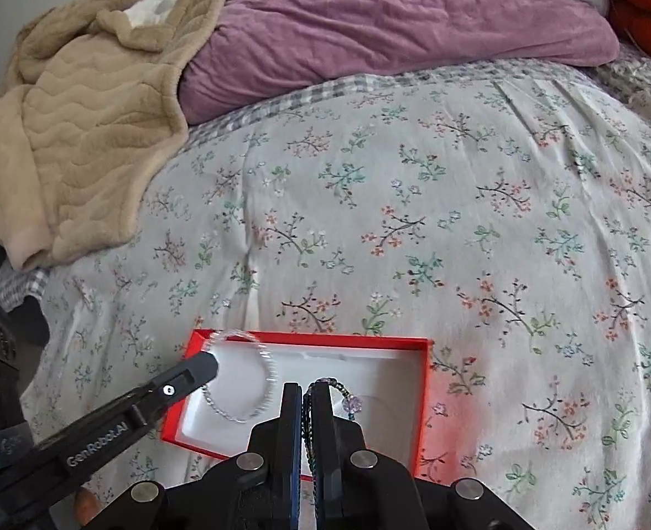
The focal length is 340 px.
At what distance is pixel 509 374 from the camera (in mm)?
209

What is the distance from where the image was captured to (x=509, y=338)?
0.223 meters

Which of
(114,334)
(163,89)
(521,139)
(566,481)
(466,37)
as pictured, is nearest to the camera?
(566,481)

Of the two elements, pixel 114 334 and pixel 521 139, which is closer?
pixel 521 139

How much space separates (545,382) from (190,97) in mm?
657

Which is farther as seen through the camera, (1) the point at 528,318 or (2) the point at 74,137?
(2) the point at 74,137

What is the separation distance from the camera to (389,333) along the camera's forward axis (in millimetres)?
260

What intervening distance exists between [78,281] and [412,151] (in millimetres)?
542

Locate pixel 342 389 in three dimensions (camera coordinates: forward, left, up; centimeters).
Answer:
(21.1, -1.2, -8.0)

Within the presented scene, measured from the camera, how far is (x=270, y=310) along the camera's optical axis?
12.15 inches

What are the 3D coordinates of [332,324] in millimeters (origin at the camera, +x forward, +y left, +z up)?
(280, -6, -49)

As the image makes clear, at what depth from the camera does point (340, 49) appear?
469 mm

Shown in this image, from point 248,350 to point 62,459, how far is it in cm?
16.5

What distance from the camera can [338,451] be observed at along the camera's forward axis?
0.080 meters

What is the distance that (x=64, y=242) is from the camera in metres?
0.506

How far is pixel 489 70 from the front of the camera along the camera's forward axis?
39.8 centimetres

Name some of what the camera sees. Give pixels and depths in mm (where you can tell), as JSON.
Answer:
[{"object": "clear bracelet", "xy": [262, 376]}, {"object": "bed", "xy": [484, 210], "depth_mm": 290}, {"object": "red box", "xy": [420, 404], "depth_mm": 178}]

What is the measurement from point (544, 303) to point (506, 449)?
0.380ft
